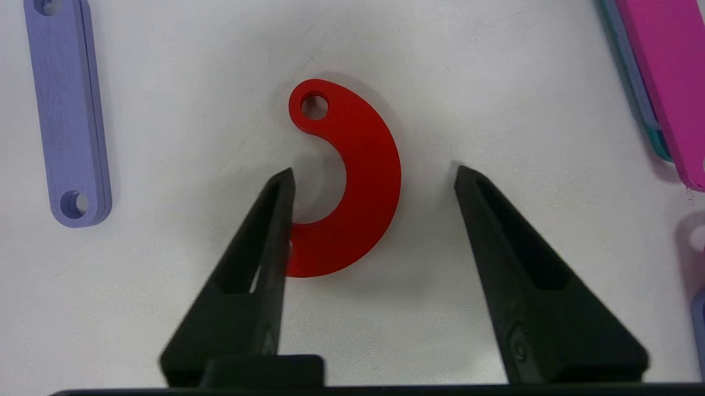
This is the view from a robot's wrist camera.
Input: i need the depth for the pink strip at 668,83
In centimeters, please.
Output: roughly 11.1 cm
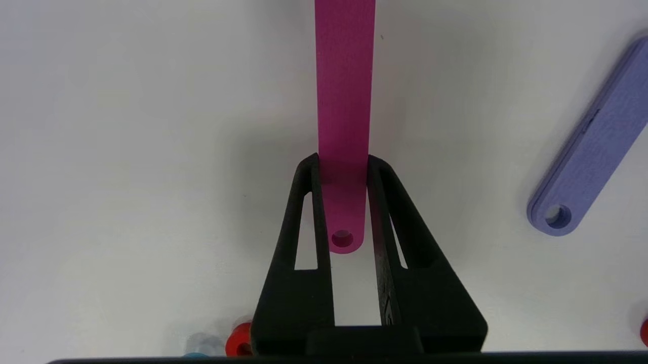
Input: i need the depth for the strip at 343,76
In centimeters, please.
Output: roughly 10.3 cm
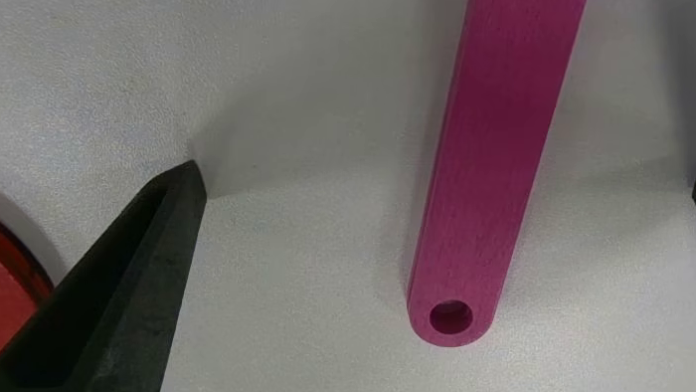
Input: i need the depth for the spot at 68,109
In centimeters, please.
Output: roughly 12.5 cm
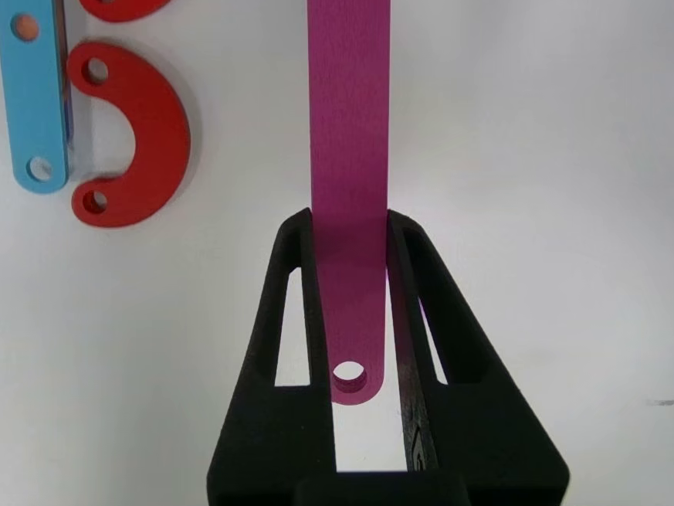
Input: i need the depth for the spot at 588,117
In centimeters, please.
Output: roughly 21.1 cm
